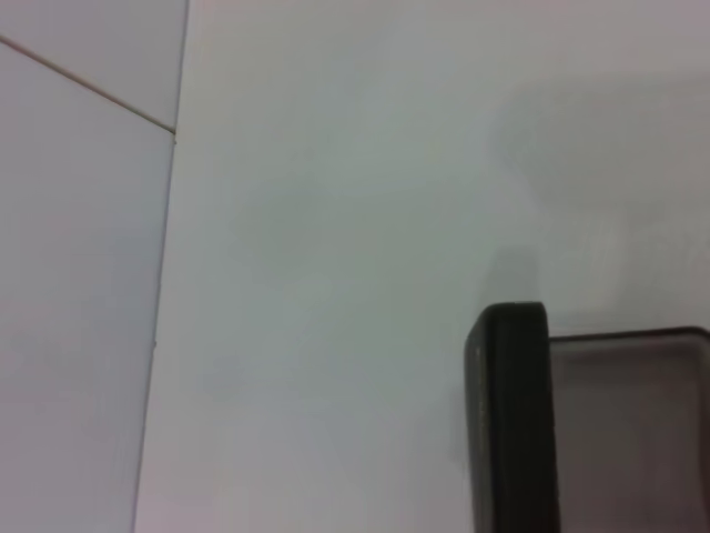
Comparing the surface at (525, 231) and the surface at (74, 353), the more distant object is the surface at (74, 353).
The z-distance from the camera to the surface at (475, 262) is 29 centimeters.
The surface at (223, 53) appears at a camera distance of 45 centimeters.
In this photo, of the surface at (173, 185) and the surface at (33, 225), the more distant one is the surface at (173, 185).
Seen from the camera, the surface at (398, 220) lies at a depth of 32 centimeters.
